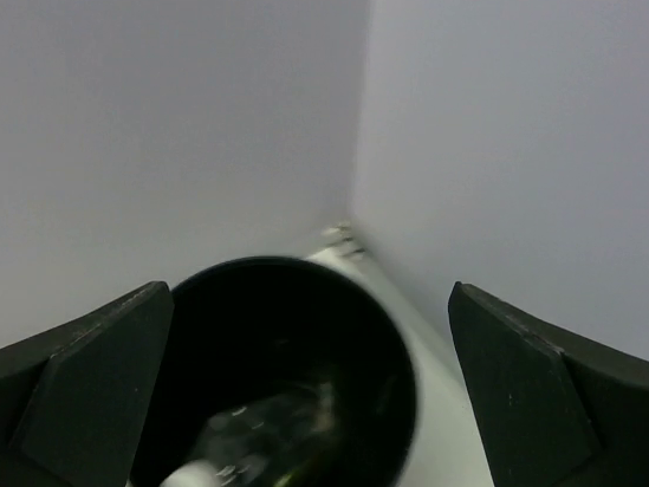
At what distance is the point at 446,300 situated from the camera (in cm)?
63.7

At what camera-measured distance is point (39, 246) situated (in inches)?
20.03

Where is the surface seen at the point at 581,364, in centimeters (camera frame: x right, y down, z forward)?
(4.4, 2.1, 8.1)

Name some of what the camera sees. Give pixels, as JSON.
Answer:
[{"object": "clear bottle", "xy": [276, 441]}]

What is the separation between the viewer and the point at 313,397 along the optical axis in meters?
0.459

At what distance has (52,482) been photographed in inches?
3.27

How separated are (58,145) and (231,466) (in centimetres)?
33.8

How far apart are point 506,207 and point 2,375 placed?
0.478 meters

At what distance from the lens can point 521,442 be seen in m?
0.099

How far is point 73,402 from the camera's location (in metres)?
0.090

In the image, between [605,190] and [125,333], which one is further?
[605,190]

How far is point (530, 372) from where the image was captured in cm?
9.4

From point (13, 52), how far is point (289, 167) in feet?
1.145

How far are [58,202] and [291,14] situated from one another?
1.050ft

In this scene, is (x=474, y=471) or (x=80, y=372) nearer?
(x=80, y=372)

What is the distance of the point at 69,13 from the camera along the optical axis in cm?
37.1

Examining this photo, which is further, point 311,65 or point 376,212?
point 376,212

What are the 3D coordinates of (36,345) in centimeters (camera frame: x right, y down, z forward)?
(-5.7, 2.0, 9.0)
